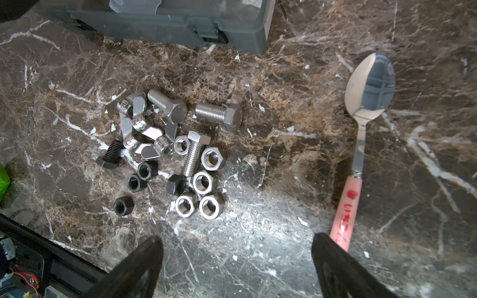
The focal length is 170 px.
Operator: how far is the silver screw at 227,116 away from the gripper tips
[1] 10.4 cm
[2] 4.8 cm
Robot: 1
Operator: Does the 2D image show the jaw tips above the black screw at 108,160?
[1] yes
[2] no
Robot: 2
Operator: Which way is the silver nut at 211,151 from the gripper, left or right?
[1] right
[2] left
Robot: 2
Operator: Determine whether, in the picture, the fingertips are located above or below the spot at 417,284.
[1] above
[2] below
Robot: 1
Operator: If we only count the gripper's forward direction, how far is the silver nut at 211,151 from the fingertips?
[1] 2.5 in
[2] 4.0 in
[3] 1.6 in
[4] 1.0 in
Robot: 2
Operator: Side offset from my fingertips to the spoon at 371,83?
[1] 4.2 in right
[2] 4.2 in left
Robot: 1
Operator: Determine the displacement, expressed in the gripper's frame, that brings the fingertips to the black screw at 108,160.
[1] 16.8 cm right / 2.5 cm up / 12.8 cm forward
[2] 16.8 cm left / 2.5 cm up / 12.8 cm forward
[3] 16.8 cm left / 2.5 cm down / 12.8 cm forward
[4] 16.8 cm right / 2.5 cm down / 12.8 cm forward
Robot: 3
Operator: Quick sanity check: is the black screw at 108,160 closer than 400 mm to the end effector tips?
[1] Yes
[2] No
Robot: 1
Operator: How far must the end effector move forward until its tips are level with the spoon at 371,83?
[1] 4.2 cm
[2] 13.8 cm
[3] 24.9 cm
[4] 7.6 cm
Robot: 4
